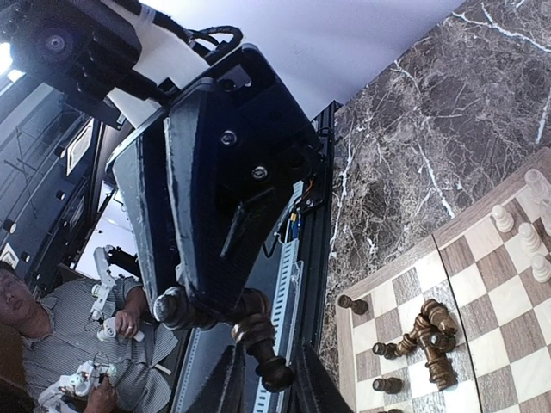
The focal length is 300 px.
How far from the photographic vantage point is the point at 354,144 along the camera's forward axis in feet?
1.684

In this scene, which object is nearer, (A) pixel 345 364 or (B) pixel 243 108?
(B) pixel 243 108

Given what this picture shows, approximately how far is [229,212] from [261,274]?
48.0 centimetres

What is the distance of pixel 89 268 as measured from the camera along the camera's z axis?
3014 mm

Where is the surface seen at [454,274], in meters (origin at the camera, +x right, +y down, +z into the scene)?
(0.163, 0.059, 0.218)

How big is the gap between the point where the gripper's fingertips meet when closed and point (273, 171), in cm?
7.5

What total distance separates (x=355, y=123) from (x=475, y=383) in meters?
0.490

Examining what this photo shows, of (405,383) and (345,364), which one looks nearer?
(405,383)

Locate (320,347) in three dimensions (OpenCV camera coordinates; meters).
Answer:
(0.069, 0.182, 0.351)

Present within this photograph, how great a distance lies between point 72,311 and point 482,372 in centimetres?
124.5

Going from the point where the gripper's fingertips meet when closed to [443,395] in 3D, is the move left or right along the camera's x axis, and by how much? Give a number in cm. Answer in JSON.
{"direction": "right", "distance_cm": 13.7}

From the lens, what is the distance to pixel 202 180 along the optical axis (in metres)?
0.093

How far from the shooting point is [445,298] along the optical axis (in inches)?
8.45

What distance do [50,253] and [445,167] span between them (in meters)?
5.180

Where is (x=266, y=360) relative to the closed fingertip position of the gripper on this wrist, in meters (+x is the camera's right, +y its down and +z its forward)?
(-0.001, -0.005, -0.011)

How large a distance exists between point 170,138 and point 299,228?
1.510 ft

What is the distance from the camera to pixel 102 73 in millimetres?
94

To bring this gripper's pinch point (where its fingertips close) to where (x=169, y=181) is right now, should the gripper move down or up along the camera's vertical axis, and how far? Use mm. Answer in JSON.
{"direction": "up", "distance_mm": 61}

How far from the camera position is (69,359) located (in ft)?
2.691

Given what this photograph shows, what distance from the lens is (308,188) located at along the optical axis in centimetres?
56.8

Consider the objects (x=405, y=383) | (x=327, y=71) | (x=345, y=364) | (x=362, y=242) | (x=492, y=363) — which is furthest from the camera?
(x=327, y=71)

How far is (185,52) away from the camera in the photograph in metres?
0.123

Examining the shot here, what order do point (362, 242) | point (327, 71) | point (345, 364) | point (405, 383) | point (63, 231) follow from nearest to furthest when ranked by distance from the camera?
point (405, 383)
point (345, 364)
point (362, 242)
point (327, 71)
point (63, 231)

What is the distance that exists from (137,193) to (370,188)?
1.238ft

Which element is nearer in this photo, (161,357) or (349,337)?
(349,337)

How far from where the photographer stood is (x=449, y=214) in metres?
0.277

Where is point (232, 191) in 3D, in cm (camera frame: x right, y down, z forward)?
(-1.5, -0.7, 12.6)
